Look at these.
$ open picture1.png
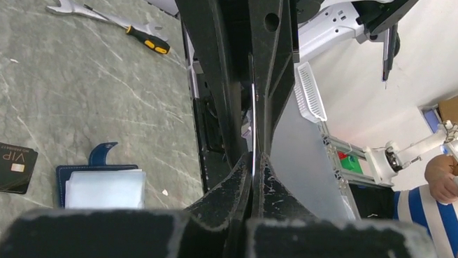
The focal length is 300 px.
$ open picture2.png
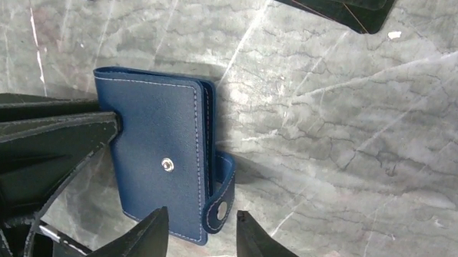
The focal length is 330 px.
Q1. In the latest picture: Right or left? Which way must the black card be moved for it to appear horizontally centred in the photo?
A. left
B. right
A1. A. left

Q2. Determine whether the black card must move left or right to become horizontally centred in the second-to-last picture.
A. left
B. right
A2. B. right

